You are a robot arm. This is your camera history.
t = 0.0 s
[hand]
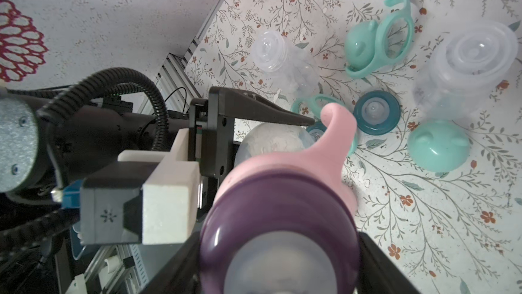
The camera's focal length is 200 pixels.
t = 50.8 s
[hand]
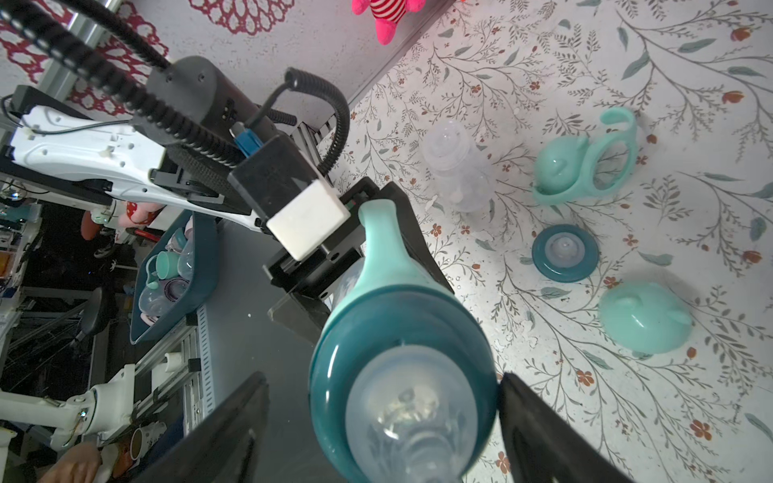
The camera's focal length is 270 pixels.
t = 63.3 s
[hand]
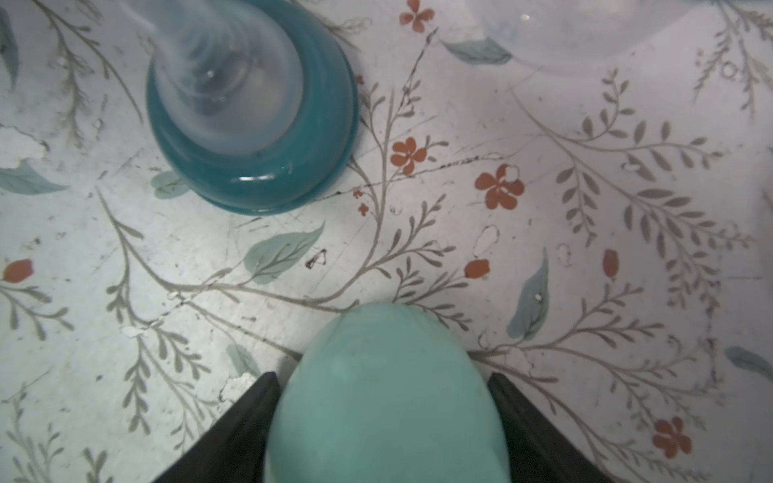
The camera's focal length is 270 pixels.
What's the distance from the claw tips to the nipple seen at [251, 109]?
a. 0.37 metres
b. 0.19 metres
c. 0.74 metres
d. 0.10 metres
d. 0.10 metres
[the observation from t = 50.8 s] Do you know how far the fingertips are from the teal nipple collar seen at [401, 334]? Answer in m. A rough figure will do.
0.03 metres
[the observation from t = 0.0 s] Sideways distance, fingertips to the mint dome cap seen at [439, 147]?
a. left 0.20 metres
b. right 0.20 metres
b. right 0.20 metres
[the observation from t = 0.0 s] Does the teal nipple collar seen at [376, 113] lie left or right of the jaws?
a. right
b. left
a. right
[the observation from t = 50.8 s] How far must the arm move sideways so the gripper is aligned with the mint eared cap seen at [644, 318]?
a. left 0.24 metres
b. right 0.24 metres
b. right 0.24 metres
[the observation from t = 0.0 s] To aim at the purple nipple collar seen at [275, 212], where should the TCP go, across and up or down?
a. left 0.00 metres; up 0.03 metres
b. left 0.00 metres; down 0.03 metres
a. left 0.00 metres; up 0.03 metres
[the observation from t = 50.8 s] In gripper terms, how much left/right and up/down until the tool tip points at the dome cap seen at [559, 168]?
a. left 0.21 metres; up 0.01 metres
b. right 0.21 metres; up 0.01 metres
b. right 0.21 metres; up 0.01 metres
